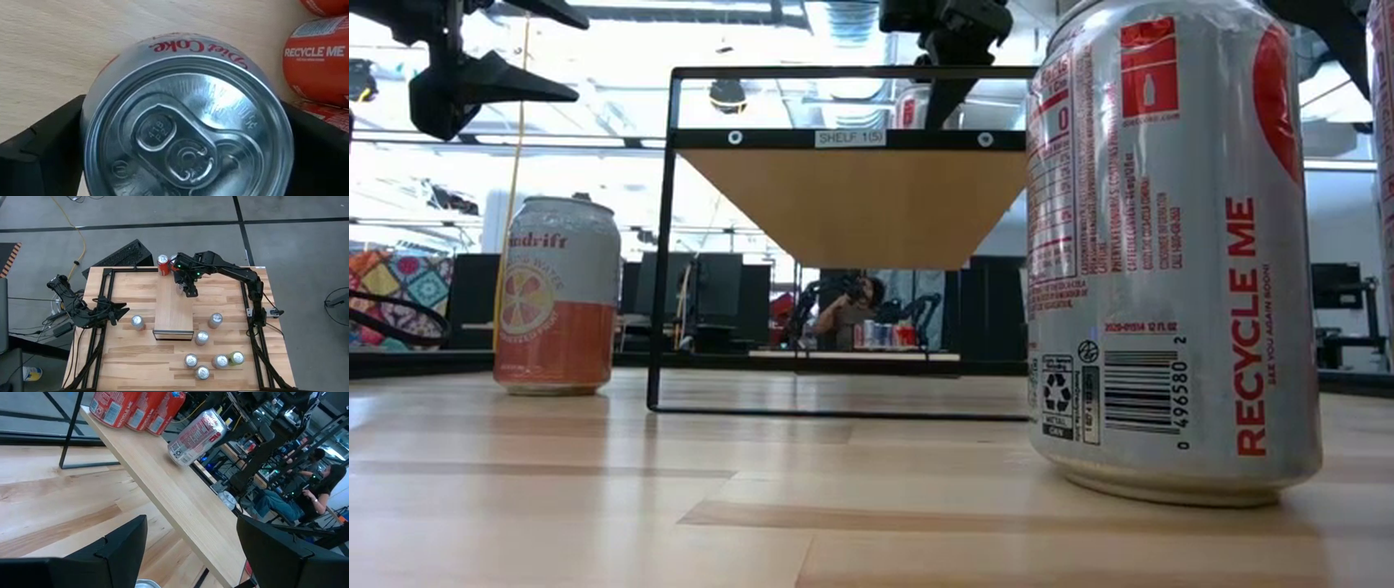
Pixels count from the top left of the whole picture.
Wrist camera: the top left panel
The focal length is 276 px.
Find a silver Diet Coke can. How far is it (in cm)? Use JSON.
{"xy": [186, 137], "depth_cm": 7.8}
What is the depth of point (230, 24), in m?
0.211
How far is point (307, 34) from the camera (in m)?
0.198
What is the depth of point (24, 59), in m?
0.186
